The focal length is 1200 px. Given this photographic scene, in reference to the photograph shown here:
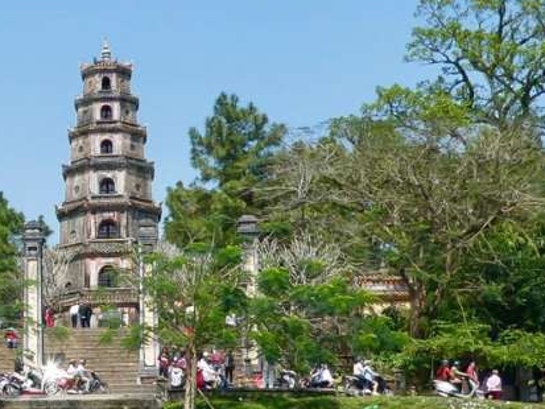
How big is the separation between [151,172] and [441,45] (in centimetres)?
2017

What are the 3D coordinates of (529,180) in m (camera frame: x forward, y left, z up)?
(37.51, -7.62, 0.70)

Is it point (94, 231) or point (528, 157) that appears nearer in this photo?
point (528, 157)

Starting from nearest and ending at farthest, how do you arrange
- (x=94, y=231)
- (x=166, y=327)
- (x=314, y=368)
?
1. (x=166, y=327)
2. (x=314, y=368)
3. (x=94, y=231)

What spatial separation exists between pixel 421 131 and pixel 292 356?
402 inches

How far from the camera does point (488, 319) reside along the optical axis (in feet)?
128

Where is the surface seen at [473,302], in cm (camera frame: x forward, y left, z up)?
(3868, -621, -311)

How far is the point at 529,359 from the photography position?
111 feet

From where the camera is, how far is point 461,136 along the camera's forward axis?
37641 millimetres

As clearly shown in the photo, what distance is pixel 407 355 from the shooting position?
110ft

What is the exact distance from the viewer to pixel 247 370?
35.4 meters

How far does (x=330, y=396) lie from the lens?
3166cm

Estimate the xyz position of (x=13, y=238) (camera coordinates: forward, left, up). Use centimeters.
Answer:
(5313, 1163, -149)

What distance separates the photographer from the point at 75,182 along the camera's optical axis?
58458 millimetres

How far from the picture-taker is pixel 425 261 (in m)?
36.9

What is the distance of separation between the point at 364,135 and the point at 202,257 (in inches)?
399

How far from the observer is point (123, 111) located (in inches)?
2299

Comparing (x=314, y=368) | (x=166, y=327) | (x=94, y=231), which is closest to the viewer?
(x=166, y=327)

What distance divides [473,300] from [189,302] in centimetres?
1232

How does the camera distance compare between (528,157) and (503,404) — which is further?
(528,157)

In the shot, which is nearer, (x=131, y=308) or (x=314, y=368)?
(x=314, y=368)

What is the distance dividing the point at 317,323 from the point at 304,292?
3299 mm

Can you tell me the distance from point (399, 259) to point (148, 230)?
7.62 meters
